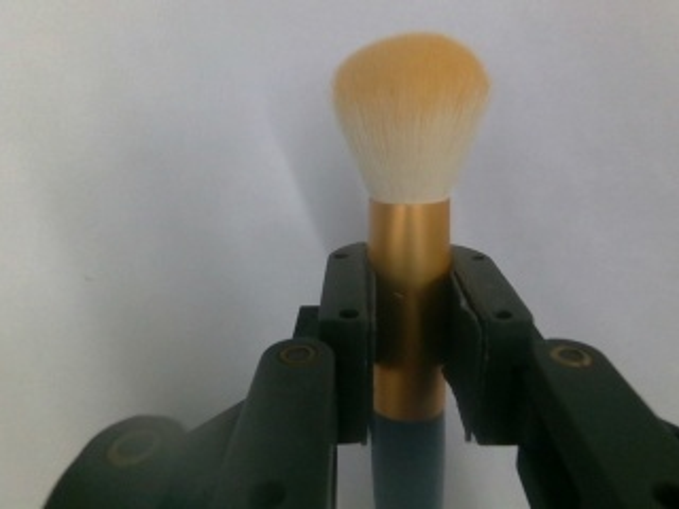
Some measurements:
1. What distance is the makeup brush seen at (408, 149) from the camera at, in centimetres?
6.8 centimetres from the camera.
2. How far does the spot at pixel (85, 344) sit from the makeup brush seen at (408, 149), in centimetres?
Estimated: 12.2 centimetres.
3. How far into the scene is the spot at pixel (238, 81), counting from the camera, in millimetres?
Roughly 141 millimetres.
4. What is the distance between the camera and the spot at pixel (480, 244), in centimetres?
Around 14.1 centimetres.
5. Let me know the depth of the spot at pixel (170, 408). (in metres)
Close to 0.142 metres.
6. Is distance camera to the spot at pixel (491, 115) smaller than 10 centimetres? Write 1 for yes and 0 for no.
0
